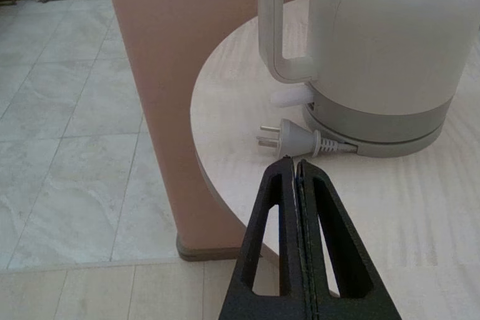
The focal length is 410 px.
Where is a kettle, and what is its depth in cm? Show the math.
Position in the image: (395, 43)
Edge pixels: (262, 60), (467, 60)
Size in the image = 467 - 262 = 205 px
Real size ~ 16.6 cm
Distance = focal length * real size / size in the image = 410 * 16.6 / 205 = 33.2 cm
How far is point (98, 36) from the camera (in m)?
1.950
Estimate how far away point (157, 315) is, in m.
1.045
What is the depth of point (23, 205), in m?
1.280
